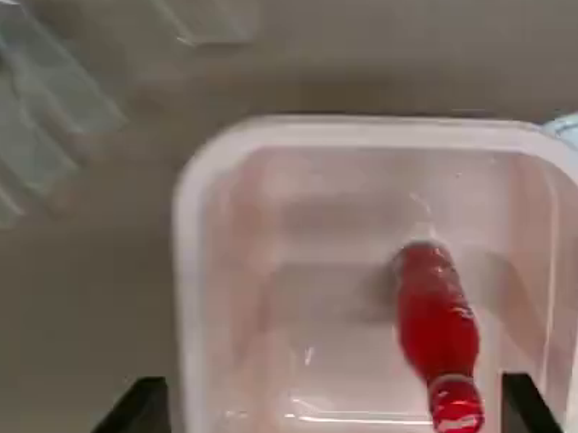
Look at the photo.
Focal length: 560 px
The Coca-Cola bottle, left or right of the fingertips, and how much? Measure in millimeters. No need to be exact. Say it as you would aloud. Right fifty millimetres.
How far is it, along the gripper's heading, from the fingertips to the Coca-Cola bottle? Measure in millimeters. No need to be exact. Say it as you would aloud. One hundred ninety-four millimetres.
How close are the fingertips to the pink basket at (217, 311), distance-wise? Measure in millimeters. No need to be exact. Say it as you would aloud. Two hundred nine millimetres.
